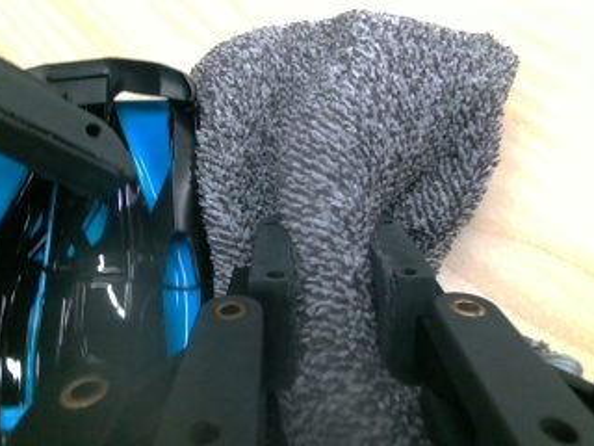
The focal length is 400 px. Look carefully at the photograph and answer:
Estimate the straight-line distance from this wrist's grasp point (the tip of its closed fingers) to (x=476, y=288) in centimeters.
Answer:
4.8

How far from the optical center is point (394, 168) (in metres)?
0.086

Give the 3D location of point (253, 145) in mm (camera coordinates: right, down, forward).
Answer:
(-10, -18, 95)

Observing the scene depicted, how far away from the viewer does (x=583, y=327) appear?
0.115m

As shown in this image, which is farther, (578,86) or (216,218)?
(578,86)

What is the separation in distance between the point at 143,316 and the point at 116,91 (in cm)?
6.4

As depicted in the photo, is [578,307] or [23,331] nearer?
[23,331]

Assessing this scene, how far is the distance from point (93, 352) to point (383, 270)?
57 millimetres

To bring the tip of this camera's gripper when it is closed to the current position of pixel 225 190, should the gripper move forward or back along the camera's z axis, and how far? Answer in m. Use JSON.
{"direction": "back", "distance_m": 0.019}

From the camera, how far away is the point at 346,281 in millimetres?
78

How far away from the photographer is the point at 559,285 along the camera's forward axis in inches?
4.72

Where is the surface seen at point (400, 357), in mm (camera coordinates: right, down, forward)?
(19, 25, 74)

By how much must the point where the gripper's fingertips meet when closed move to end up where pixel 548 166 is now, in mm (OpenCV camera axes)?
(77, -25, 22)

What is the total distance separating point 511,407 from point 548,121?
0.127 metres

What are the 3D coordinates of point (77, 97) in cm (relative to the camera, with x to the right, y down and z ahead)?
(-6.0, -3.4, 10.8)

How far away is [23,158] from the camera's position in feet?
0.283

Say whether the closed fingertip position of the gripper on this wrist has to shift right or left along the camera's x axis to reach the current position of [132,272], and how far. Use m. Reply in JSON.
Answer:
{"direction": "left", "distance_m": 0.046}

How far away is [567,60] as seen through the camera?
15.1cm

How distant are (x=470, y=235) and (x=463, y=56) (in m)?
0.057

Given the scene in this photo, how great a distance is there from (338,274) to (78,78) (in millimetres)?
91

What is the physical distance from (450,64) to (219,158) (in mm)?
56

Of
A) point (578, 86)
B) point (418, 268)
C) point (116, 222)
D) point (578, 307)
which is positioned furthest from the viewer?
point (578, 86)

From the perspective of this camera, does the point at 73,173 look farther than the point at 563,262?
No

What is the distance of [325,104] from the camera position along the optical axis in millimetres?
87

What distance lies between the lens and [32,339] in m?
0.086

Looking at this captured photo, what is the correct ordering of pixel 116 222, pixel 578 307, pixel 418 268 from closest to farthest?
pixel 418 268
pixel 116 222
pixel 578 307

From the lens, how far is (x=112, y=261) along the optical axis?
0.093 metres
